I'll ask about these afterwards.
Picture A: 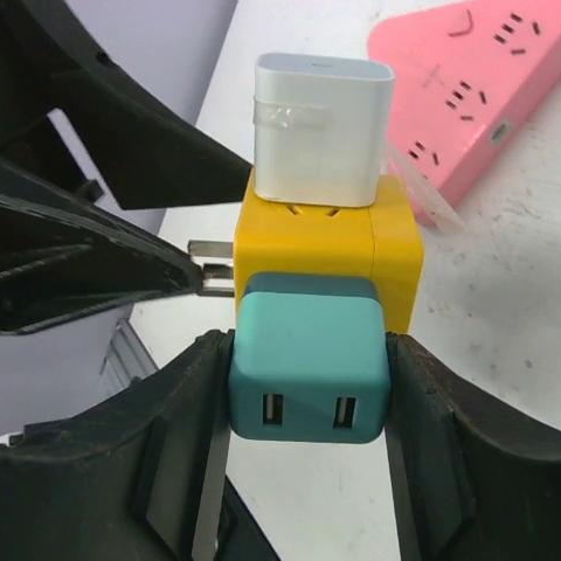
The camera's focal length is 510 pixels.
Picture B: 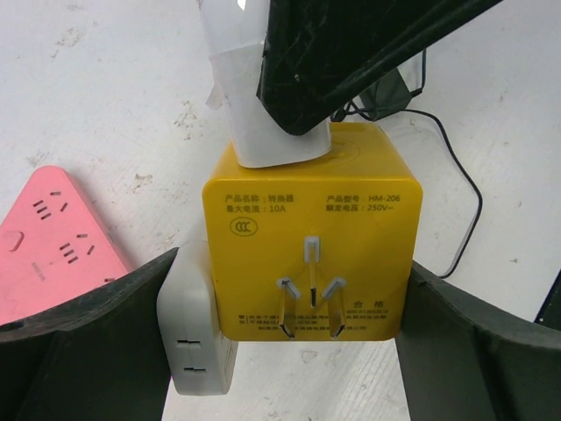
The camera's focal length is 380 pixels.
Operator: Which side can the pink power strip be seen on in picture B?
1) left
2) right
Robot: 1) left
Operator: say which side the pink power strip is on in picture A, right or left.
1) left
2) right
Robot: 2) right
